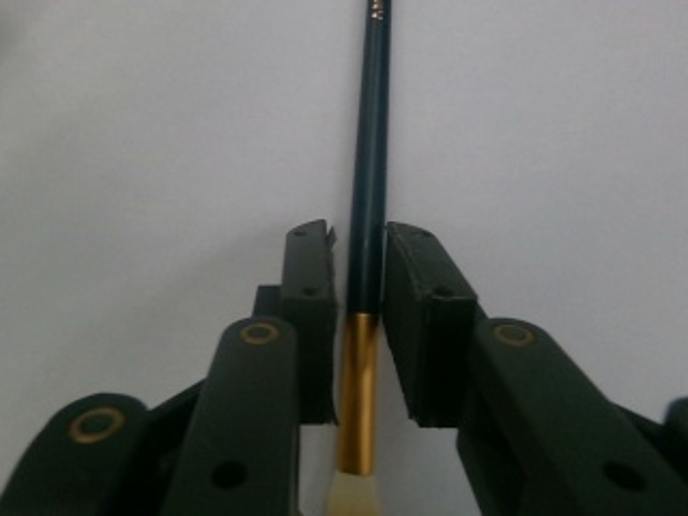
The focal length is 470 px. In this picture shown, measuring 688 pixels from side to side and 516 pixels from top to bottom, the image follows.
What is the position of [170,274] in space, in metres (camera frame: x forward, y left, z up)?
(0.108, 0.041, -0.004)

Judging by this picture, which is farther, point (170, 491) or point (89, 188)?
point (89, 188)

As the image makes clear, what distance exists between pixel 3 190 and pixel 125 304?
0.042 meters

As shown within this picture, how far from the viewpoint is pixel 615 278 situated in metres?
0.119

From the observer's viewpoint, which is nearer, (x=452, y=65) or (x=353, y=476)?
(x=353, y=476)

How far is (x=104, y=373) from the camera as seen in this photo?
104mm

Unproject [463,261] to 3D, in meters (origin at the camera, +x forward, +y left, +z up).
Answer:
(0.115, -0.029, -0.001)

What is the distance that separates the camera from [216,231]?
0.363 ft

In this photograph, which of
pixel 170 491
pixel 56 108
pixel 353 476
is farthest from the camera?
pixel 56 108

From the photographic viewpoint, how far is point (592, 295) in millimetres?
118

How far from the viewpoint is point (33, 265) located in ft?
0.345

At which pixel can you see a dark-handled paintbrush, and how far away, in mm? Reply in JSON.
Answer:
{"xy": [368, 194], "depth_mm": 109}

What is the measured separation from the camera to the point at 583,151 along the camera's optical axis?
4.81 inches

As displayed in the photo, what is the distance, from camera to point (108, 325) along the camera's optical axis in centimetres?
10.5

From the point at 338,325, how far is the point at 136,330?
48 millimetres

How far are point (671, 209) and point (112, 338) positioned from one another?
14.0 centimetres

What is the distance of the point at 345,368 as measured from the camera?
0.095m

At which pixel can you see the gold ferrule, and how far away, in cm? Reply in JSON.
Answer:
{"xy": [355, 396], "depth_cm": 9.3}
